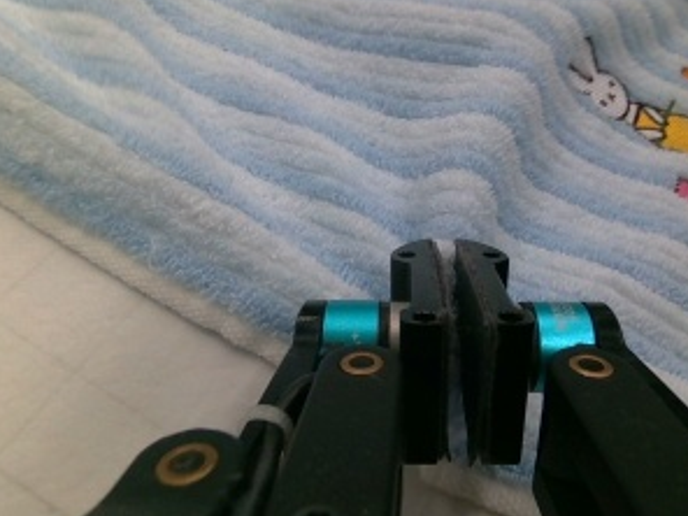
| more remote of the spot at pixel (563,312) and the spot at pixel (96,305) | the spot at pixel (96,305) |
| more distant of the spot at pixel (298,19) / the spot at pixel (22,224) | the spot at pixel (298,19) |
| deeper object, the spot at pixel (531,261) vs the spot at pixel (368,393) | the spot at pixel (531,261) |
| depth to the spot at pixel (349,326) | 8 centimetres |
